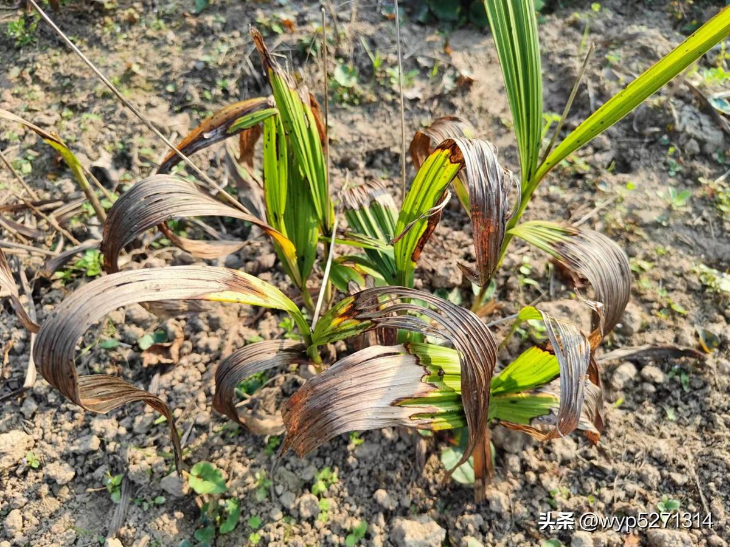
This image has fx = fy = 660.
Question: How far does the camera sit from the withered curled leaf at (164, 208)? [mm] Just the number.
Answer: 635

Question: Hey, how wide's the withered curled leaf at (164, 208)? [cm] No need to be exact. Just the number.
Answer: 6

